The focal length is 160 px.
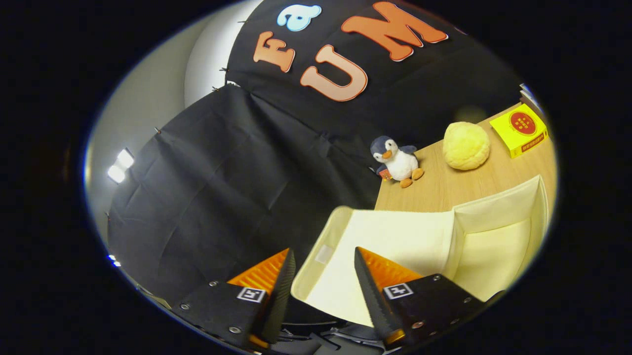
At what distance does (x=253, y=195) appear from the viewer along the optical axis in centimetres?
80.1

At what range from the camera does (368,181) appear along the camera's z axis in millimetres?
988

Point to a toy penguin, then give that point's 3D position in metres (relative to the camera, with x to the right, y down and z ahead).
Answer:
(396, 160), at (0.260, -0.094, 0.516)

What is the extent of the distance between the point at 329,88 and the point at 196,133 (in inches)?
32.05

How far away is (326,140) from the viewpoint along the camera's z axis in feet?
3.13

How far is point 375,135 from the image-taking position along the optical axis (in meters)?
0.81

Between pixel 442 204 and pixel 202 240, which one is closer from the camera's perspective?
pixel 442 204

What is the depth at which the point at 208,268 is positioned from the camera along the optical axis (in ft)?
1.89

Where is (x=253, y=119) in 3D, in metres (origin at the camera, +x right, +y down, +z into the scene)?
(-0.428, -0.461, 0.872)

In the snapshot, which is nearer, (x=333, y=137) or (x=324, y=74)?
(x=324, y=74)

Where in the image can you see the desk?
[444,190]

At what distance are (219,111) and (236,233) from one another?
0.87 metres

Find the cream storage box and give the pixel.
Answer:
(410,241)

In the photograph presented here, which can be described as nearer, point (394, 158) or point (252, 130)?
point (394, 158)

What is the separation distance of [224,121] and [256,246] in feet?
2.85

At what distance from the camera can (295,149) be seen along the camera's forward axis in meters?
0.95

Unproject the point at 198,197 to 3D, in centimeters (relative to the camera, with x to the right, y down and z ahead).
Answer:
(-63.8, 8.3, 66.3)

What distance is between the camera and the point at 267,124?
917 mm

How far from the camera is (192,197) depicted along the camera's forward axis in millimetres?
646

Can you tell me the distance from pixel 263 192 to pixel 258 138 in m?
0.36
